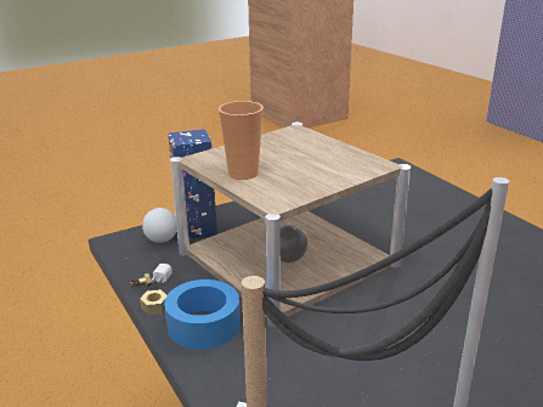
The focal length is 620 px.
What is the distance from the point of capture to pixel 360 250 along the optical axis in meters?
1.13

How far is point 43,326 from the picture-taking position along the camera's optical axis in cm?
203.2

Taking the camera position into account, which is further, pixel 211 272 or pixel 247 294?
pixel 211 272

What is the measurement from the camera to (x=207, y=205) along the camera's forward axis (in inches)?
46.29

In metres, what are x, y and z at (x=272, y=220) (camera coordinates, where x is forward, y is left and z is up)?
(0.867, -0.002, -0.024)

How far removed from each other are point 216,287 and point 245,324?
0.978ft

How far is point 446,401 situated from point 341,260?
0.34 metres

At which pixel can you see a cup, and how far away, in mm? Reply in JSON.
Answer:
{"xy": [242, 137], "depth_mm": 948}

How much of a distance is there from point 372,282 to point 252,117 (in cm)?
35.4

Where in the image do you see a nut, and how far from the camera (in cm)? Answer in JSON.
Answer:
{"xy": [153, 301], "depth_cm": 98.0}

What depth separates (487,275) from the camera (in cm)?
56.8

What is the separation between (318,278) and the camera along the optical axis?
1.05m

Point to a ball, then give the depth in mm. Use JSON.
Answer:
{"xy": [292, 243], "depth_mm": 1056}

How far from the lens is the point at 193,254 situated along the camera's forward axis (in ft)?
3.69

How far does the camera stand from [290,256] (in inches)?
41.86

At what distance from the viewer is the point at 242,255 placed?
111.8 centimetres

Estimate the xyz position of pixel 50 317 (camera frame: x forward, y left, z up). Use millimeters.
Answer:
(2073, 755, -390)

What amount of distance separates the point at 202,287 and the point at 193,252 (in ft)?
0.55
